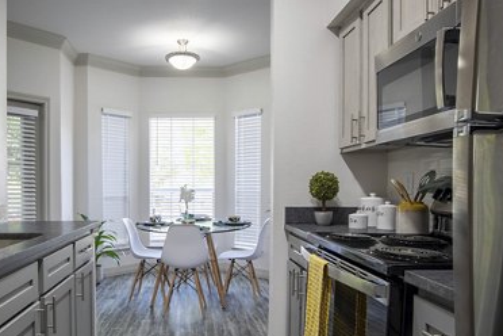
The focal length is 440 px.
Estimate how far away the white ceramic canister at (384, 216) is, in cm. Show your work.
Edges: (386, 201), (386, 231)
True size ≈ 16.4 cm
Apparent size = 231 - 201 = 30 px
Depth = focal length * true size / apparent size = 440 * 16.4 / 30 = 240.5 cm
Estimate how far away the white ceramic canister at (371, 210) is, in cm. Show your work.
Edges: (371, 192), (371, 228)
True size ≈ 20.4 cm
Apparent size = 228 - 192 = 36 px
Depth = focal length * true size / apparent size = 440 * 20.4 / 36 = 249.3 cm
